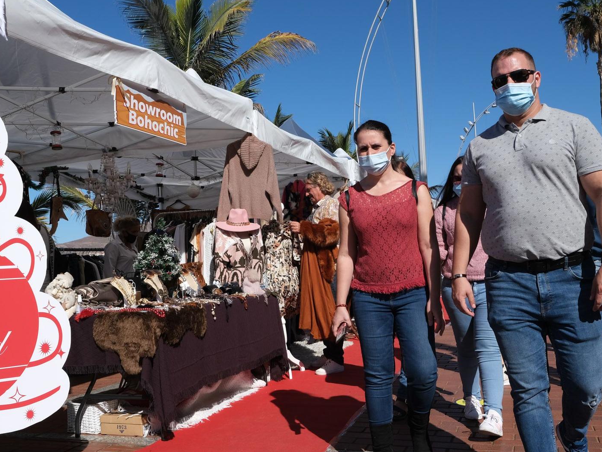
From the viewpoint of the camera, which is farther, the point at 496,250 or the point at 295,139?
the point at 295,139

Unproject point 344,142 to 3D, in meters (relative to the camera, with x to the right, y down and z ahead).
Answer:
(2.69, -5.18, 40.53)

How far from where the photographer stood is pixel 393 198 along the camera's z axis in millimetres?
3681

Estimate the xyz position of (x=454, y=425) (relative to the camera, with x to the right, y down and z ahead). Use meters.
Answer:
(1.14, 1.48, 4.81)

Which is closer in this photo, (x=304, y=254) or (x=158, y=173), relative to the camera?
(x=304, y=254)

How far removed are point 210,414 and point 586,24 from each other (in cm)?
3401

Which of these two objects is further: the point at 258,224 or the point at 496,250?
the point at 258,224

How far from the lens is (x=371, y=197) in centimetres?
373

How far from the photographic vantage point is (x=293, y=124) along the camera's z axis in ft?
35.5

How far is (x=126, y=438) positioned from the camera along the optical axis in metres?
4.91

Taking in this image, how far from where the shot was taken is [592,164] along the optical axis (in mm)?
2793

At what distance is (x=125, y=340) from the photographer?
15.2ft

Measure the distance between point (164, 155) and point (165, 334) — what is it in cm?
678

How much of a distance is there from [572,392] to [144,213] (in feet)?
37.9

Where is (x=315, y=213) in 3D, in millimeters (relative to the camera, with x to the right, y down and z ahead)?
(169, -137, 7497)

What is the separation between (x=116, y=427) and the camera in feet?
16.2

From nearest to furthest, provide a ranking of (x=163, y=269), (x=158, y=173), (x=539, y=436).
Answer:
(x=539, y=436) → (x=163, y=269) → (x=158, y=173)

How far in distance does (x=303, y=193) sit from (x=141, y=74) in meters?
4.59

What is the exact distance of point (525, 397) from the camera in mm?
2879

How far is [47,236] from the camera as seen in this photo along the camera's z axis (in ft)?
27.4

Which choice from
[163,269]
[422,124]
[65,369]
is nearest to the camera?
[65,369]

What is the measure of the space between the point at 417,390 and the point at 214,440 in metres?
1.75

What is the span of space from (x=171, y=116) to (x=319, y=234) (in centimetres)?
206
